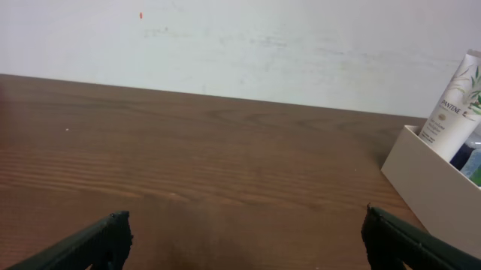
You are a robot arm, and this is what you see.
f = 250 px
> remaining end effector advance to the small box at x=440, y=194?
17.0 centimeters
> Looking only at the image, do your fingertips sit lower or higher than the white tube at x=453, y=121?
lower
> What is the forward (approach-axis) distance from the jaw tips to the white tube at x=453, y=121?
21.8 centimeters
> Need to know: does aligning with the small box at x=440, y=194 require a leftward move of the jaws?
no
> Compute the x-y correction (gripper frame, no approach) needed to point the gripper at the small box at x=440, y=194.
24.9 centimeters to the right and 12.8 centimeters down
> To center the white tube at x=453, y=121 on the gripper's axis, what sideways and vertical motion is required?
27.2 centimeters to the right and 4.8 centimeters down
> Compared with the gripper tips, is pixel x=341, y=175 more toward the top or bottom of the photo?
top
